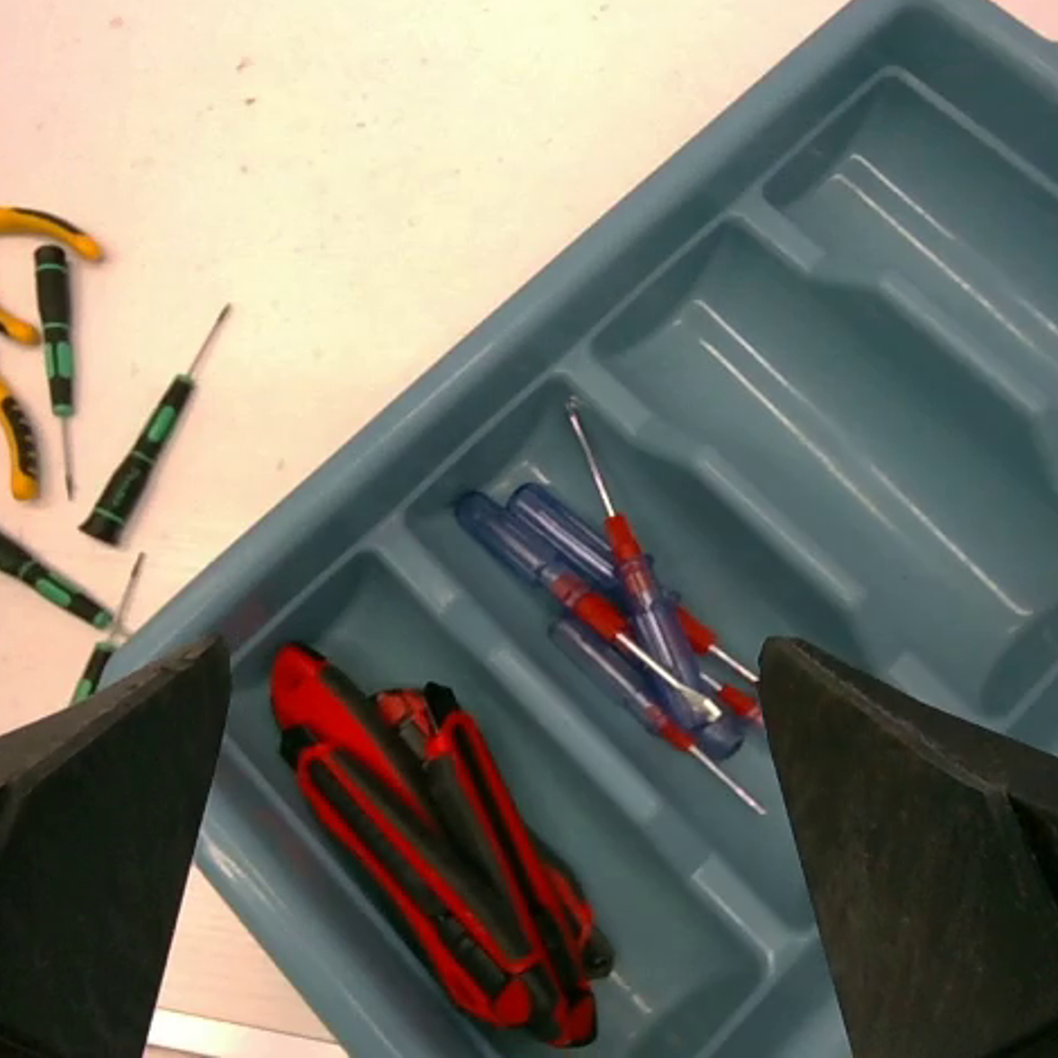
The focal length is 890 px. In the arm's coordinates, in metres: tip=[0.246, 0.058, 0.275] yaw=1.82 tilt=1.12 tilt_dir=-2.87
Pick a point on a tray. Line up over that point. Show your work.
Tray: at (944, 407)
Where the gripper would land: (532, 729)
Error right in the image: about 0.192 m
Error up in the image: about 0.142 m
Image right, in the arm's axes = (cos(yaw), sin(yaw)) = (cos(1.82), sin(1.82)) = (-0.247, 0.969)
Image up, in the arm's axes = (-sin(yaw), cos(yaw)) = (-0.969, -0.247)
Move = error right * image right + error up * image up = 0.192 * (-0.247, 0.969) + 0.142 * (-0.969, -0.247) = (-0.185, 0.151) m
New position = tip + move = (0.246, 0.058) + (-0.185, 0.151) = (0.061, 0.209) m
Distance to move = sqrt((-0.185)^2 + 0.151^2) = 0.239 m
Lined up already (within 0.02 m)? 0.239 >= 0.02, so no
